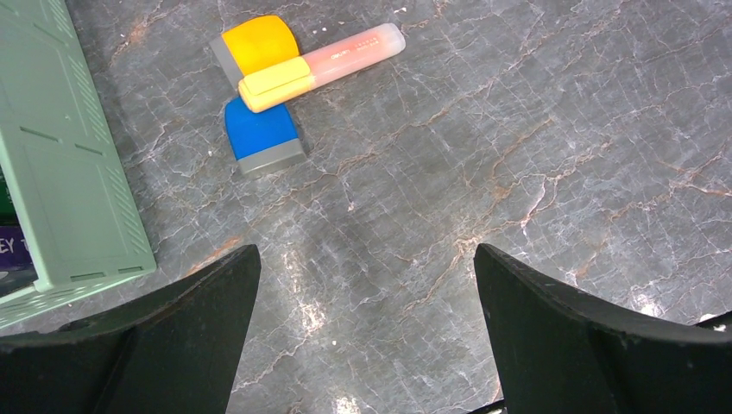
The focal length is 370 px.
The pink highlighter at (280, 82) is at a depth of 9.1 inches.
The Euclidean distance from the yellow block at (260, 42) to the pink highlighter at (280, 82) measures 1.6 inches.
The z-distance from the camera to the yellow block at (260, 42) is 9.7 inches.
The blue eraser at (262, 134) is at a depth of 9.5 inches.
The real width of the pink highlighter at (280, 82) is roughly 0.8 inches.
